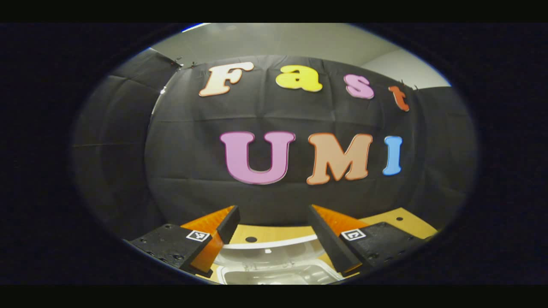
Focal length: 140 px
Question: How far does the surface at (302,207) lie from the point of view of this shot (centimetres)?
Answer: Somewhere near 61 centimetres.

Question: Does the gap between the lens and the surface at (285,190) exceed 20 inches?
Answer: Yes.

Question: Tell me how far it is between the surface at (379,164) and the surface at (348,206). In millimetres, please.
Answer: The distance is about 332 millimetres.

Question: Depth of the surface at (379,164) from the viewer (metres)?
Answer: Somewhere near 0.60 metres.

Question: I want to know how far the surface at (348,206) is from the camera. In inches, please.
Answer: About 25 inches.

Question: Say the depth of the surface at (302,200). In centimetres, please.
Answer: 61 centimetres.

